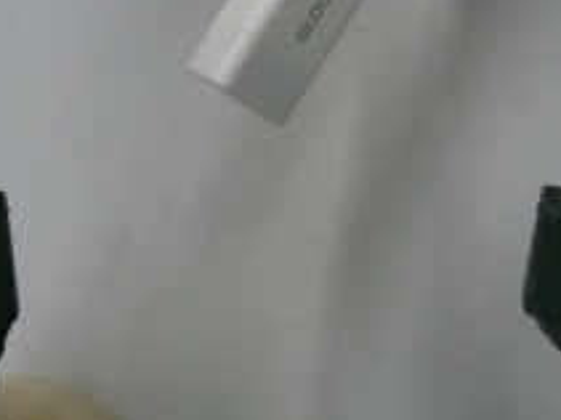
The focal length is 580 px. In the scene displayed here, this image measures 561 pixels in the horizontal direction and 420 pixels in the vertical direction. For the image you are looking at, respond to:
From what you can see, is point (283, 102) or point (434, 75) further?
point (434, 75)

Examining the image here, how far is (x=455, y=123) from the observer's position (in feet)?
0.520

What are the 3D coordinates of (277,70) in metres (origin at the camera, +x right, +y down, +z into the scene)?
(-0.001, -0.028, 0.117)

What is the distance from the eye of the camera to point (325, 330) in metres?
0.158

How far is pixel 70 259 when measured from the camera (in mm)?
210

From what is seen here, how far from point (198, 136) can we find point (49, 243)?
7.5cm

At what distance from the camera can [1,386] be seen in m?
0.162

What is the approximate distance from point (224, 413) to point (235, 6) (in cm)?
11.0

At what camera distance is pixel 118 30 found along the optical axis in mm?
239

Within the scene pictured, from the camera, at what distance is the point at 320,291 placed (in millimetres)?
161

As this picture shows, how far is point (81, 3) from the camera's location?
0.259 meters

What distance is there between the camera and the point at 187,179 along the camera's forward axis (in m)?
0.196

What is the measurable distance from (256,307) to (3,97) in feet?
0.589

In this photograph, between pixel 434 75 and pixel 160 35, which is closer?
pixel 434 75

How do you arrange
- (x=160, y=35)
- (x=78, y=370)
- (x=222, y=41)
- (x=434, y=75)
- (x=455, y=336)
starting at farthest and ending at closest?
(x=160, y=35) > (x=78, y=370) > (x=434, y=75) > (x=455, y=336) > (x=222, y=41)

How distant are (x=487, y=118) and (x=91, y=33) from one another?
6.88 inches

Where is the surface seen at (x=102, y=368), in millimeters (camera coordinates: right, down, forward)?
(-59, 52, 188)

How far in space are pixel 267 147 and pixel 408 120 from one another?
0.146 ft

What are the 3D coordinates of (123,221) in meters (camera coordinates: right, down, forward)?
(-0.057, 0.004, 0.203)

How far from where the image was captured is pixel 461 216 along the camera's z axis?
0.151 m

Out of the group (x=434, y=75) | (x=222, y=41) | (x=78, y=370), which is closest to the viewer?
(x=222, y=41)

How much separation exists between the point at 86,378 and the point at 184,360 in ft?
0.134

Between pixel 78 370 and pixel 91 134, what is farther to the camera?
pixel 91 134
